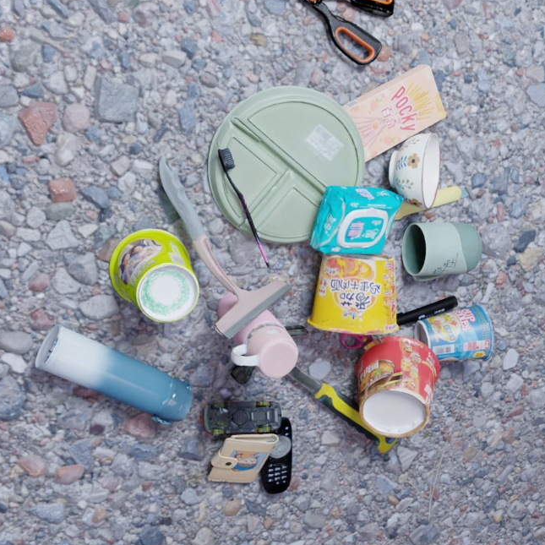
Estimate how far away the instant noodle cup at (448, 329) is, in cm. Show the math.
Opposite edges: (414, 331), (493, 331)
Real size across the line of sight ≈ 13.1 cm
Apparent size = 493 − 414 = 79 px
Focal length ≈ 780 px
Distance = focal length × real size / apparent size = 780 × 13.1 / 79 = 129.3 cm
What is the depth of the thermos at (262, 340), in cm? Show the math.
Opposite edges: (218, 317), (299, 354)
Real size across the line of sight ≈ 12.2 cm
Apparent size = √((299 − 218)² + (354 − 317)²) = 89 px
Distance = focal length × real size / apparent size = 780 × 12.2 / 89 = 106.9 cm
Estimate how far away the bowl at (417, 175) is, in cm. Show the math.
Opposite edges: (423, 132), (423, 208)
Real size across the line of sight ≈ 11.4 cm
Apparent size = 208 − 132 = 76 px
Distance = focal length × real size / apparent size = 780 × 11.4 / 76 = 117.0 cm
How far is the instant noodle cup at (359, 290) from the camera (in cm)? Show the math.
Opposite edges: (307, 319), (396, 319)
Real size across the line of sight ≈ 13.3 cm
Apparent size = 396 − 307 = 89 px
Distance = focal length × real size / apparent size = 780 × 13.3 / 89 = 116.6 cm
